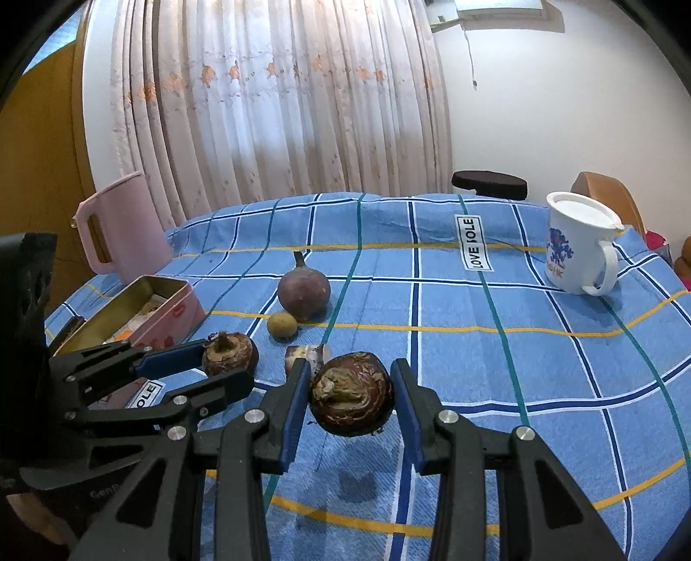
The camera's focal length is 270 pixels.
How wide does the brown fruit at column 303, row 287 measure in cm? The brown fruit at column 303, row 287: about 4.9cm.
Which is farther away in this picture, the pink jug at column 140, row 250 or the white mug at column 569, row 219? The pink jug is further.
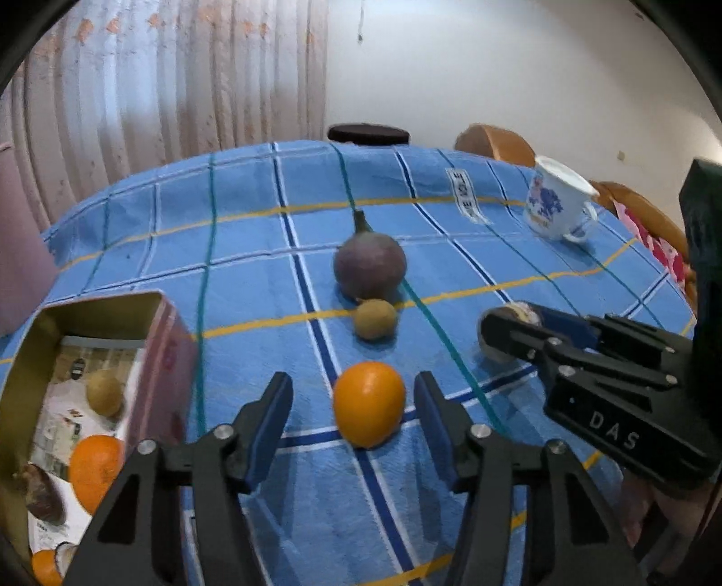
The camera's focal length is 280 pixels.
Which is farther away in this picture, the dark stool at column 367, row 135 or the purple fruit at column 369, row 265? The dark stool is further.
